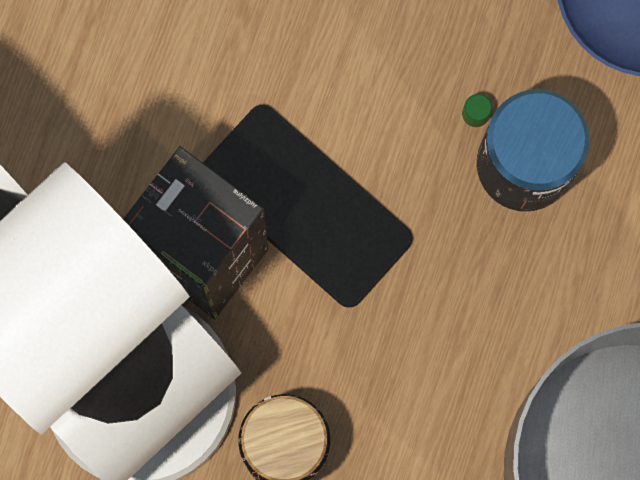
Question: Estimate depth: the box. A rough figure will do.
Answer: 1.6 metres.

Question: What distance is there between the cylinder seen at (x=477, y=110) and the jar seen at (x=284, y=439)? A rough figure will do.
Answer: 0.3 metres.

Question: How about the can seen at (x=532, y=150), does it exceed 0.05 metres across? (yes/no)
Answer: Yes.

